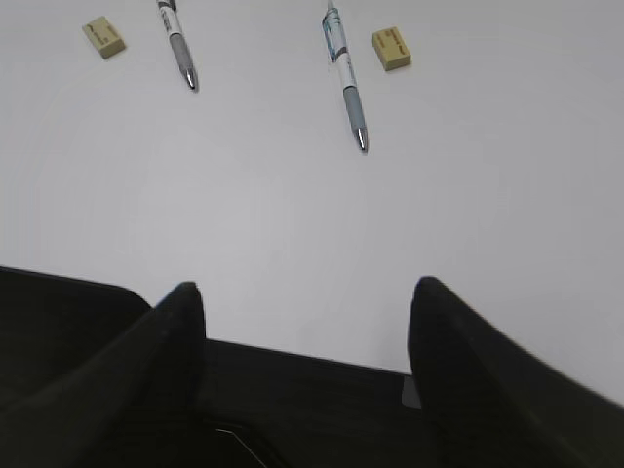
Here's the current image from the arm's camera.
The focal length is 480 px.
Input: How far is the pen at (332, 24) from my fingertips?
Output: roughly 0.332 metres
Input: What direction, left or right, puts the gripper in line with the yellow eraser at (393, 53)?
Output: Easy: right.
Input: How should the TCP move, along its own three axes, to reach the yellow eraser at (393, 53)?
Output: Go 0.073 metres to the right, 0.033 metres up and 0.299 metres forward.
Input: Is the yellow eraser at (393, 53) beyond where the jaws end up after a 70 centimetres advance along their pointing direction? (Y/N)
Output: N
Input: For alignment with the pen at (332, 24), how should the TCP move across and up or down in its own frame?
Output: Aligning the claw with the pen at (332, 24) in the gripper frame takes 0.026 metres to the right and 0.053 metres up.
